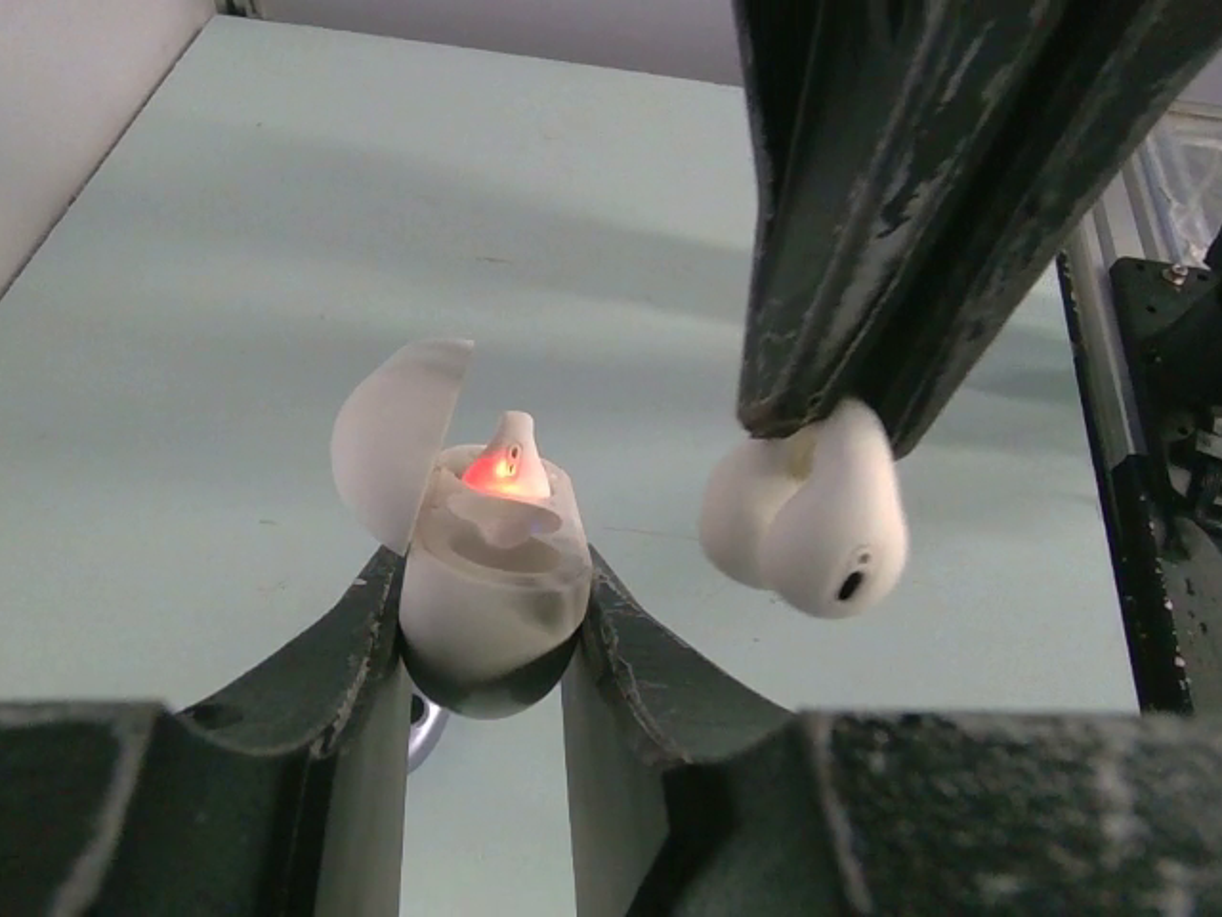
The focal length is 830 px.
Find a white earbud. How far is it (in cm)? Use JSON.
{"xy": [808, 518], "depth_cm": 7.8}
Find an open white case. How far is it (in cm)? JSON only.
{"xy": [493, 575], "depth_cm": 9.9}
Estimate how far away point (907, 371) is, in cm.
8.0
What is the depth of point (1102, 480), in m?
0.489
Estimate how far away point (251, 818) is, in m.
0.048
